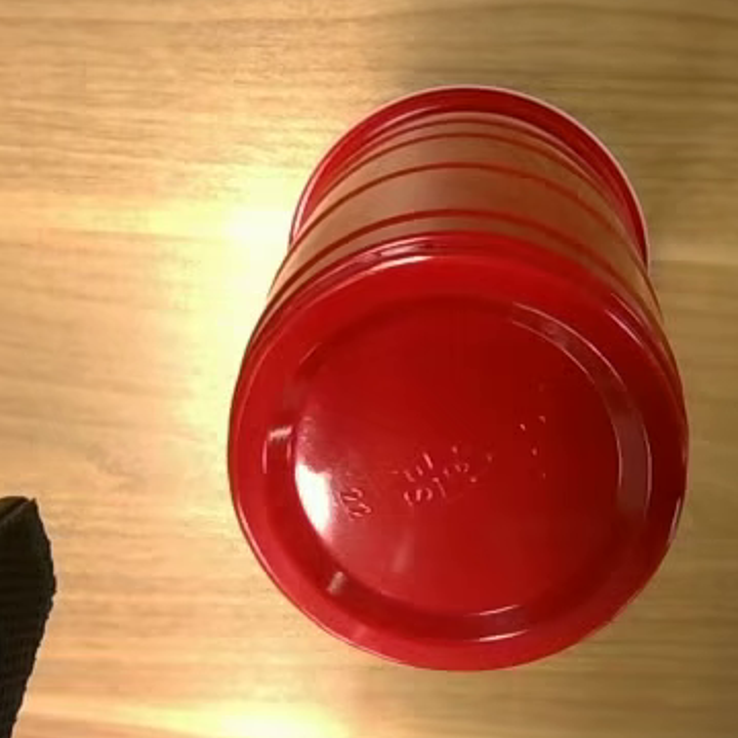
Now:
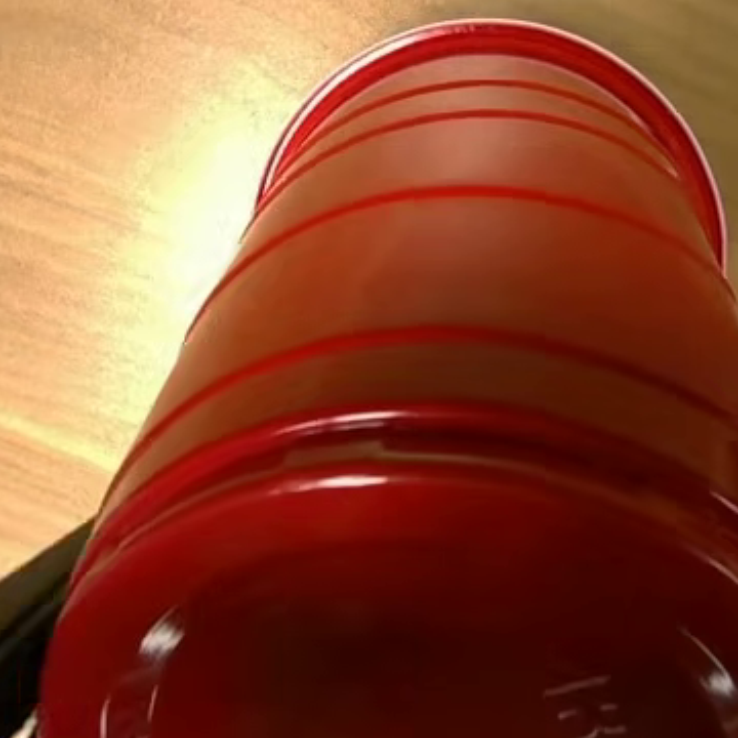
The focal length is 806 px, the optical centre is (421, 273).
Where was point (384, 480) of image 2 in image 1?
moved
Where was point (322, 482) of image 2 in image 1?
moved
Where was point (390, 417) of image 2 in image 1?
moved
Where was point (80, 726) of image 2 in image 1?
on the gripper
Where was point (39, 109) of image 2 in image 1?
out of view
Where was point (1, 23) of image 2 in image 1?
out of view
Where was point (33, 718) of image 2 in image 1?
on the gripper
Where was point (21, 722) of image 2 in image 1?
on the gripper
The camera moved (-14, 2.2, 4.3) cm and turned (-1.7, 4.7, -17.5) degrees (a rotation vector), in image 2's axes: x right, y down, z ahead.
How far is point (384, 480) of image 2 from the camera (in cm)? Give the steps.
Same point in image 1: it moved, so can't triangulate
Depth by eye ≈ 5.5 cm
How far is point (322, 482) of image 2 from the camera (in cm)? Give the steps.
Same point in image 1: it moved, so can't triangulate
Depth by eye ≈ 5.6 cm
